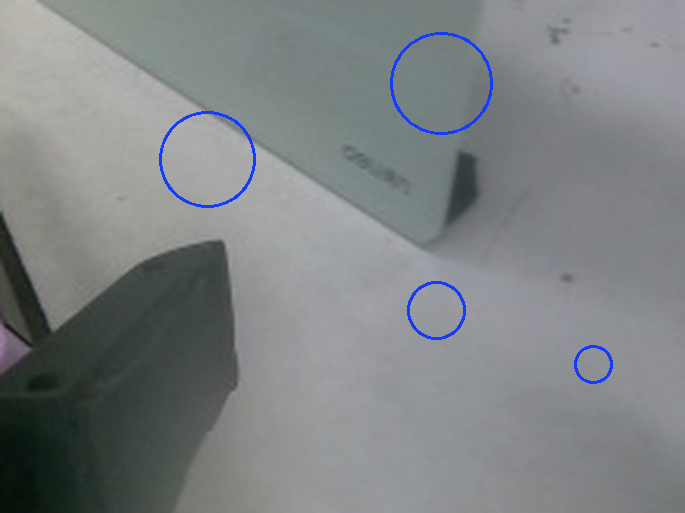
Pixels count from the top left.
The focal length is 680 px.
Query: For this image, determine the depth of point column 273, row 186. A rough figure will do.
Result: 19 cm
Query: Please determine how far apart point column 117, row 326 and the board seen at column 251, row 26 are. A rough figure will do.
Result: 12 cm
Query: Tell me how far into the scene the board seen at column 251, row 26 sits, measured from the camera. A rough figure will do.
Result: 18 cm
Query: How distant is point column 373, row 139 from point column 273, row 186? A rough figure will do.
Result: 4 cm
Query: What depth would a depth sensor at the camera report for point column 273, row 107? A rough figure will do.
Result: 19 cm
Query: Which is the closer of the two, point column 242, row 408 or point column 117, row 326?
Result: Point column 117, row 326
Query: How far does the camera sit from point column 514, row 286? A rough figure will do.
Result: 15 cm
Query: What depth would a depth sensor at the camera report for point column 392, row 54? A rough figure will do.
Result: 15 cm
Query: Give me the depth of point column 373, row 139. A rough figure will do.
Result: 16 cm
